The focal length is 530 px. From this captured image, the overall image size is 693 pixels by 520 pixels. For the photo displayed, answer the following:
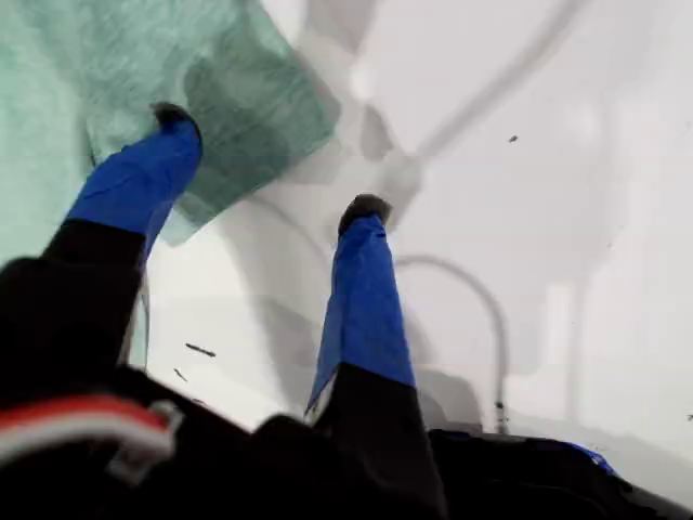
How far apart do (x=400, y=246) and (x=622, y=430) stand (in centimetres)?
12.1

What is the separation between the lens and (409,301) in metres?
0.227

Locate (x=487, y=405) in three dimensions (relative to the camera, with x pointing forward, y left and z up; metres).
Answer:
(0.239, -0.065, -0.065)

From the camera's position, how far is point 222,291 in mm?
261

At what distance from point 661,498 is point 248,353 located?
0.199m

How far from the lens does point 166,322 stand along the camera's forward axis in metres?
0.281

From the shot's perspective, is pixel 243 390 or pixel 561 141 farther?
pixel 243 390

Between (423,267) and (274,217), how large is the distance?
2.65 inches

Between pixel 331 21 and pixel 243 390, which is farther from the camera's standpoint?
pixel 243 390

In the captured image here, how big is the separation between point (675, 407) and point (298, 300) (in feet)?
0.532

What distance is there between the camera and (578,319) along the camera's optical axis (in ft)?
0.680

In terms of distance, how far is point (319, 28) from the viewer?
0.600ft

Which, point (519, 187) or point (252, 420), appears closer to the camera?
point (519, 187)

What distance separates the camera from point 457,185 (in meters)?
0.197

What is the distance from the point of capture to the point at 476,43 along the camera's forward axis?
6.80 inches

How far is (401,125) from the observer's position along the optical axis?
0.631 feet

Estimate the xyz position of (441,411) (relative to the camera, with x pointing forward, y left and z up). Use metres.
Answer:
(0.248, -0.046, -0.070)

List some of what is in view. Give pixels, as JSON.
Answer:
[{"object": "sleeve", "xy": [255, 108]}]
